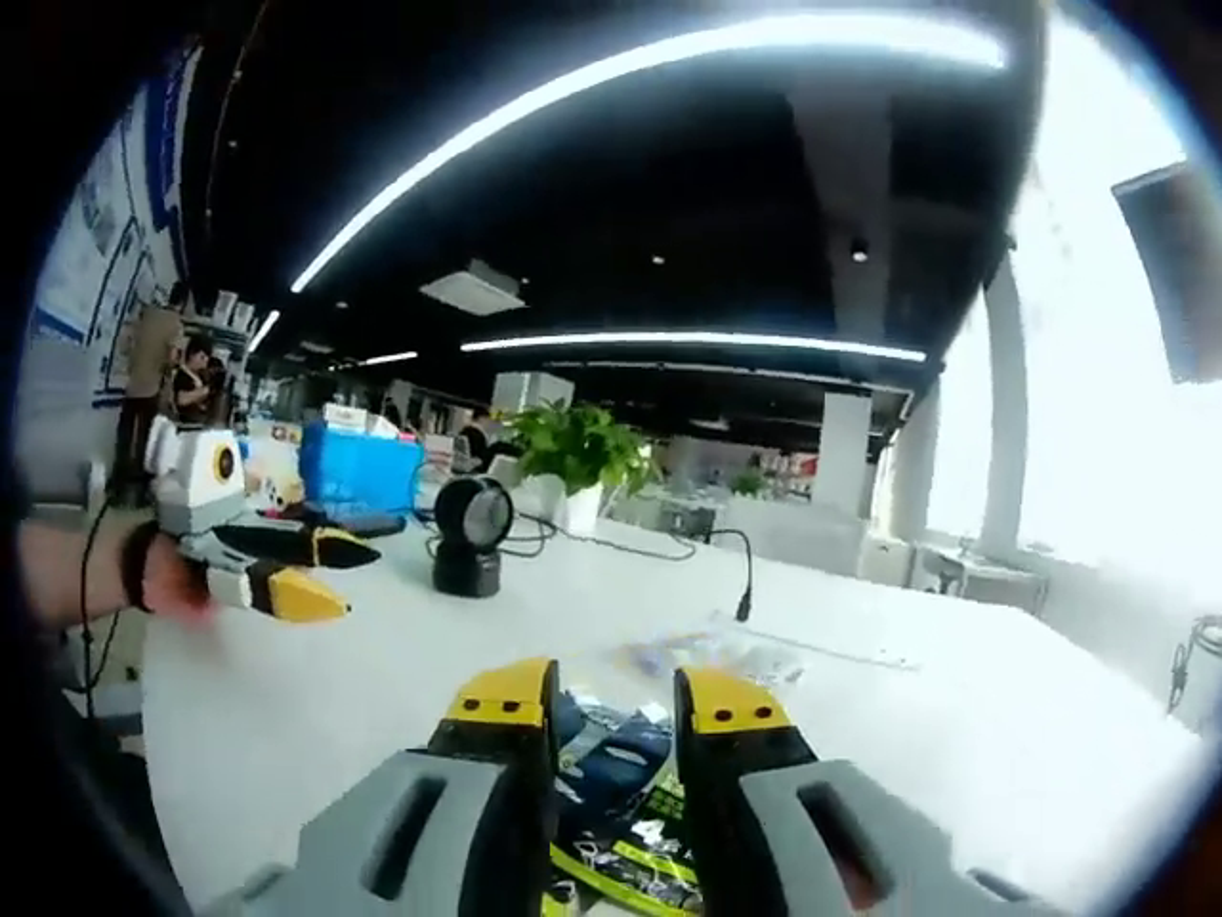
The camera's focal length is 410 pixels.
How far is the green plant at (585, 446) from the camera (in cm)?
93.7
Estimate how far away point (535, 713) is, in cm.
7.5
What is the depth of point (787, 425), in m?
5.364
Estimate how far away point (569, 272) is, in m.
3.367
